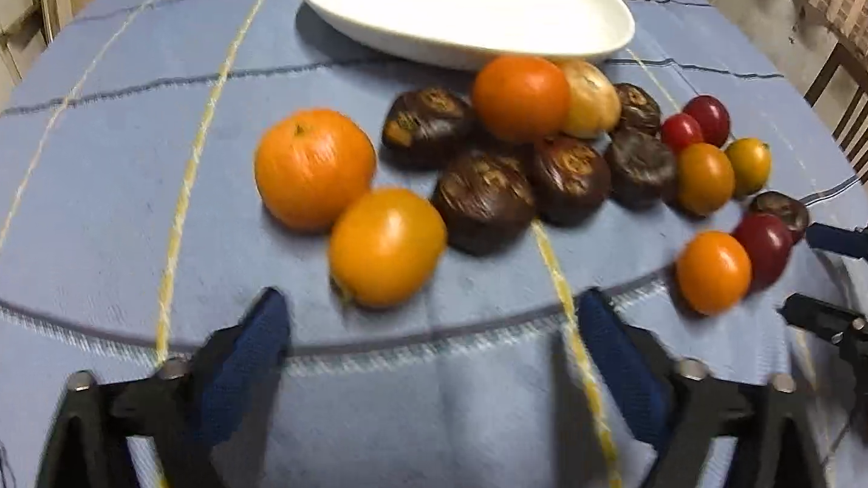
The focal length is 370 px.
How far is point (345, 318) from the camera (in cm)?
12.4
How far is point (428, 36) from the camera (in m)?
0.17
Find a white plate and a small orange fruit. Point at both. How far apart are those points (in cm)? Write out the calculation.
White plate: pixel (458, 2), depth ≈ 27.7 cm
Small orange fruit: pixel (313, 161), depth ≈ 12.0 cm
Gap in the image plane ≈ 15.6 cm
Depth gap = 27.7 - 12.0 = 15.7 cm
Distance = √(gap in the image plane² + depth gap²) = √(15.6² + 15.7²) = 22.1 cm
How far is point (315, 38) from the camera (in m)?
0.23
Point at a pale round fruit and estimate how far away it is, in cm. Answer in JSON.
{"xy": [593, 109], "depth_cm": 16.8}
